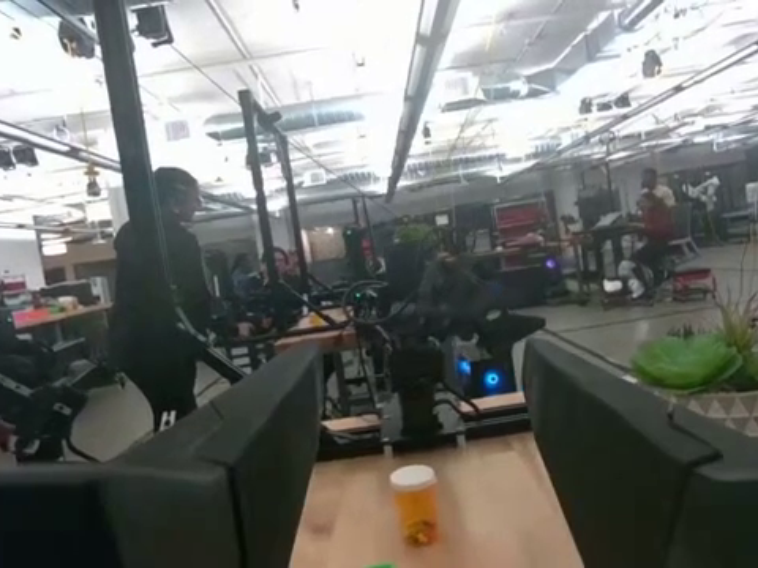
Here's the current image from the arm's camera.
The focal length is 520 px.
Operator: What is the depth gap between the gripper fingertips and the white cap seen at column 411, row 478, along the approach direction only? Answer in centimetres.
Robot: 32.0 centimetres
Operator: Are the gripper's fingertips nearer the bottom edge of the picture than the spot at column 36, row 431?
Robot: no
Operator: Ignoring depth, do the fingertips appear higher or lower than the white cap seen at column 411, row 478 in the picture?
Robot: higher
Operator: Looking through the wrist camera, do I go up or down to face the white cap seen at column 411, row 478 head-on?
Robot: down
